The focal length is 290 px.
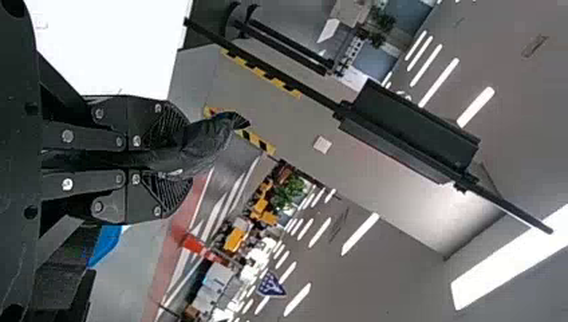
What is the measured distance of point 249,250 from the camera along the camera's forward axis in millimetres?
8832

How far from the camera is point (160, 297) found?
5.22 m

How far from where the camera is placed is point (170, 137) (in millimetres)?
208

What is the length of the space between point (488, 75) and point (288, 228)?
746.4 cm

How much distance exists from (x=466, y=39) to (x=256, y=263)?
7.62 m

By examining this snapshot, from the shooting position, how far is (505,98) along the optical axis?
3.23 m

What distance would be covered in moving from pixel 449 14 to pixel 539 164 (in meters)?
7.24

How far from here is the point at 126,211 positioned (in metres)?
0.18

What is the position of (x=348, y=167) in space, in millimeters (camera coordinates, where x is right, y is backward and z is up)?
(570, -2579, -68)

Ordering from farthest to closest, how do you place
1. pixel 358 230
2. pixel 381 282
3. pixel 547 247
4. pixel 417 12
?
1. pixel 417 12
2. pixel 358 230
3. pixel 381 282
4. pixel 547 247

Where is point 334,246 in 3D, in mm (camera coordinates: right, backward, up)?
(1017, -5955, -1785)

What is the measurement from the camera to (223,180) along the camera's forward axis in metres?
5.28

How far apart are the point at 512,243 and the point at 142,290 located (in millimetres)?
4408

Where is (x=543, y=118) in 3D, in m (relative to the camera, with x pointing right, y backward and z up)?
(2.247, -2.498, 0.354)

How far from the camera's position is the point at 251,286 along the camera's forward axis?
8.26 m

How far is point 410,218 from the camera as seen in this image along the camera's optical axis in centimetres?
258.1

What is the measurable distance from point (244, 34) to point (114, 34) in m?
2.38

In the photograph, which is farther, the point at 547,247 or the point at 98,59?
the point at 547,247

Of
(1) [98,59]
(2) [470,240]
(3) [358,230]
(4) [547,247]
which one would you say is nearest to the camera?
(1) [98,59]

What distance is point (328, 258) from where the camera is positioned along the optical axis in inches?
231.77

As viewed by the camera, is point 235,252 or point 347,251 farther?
point 235,252

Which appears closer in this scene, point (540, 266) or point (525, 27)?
point (540, 266)

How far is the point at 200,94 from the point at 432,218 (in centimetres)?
230.0
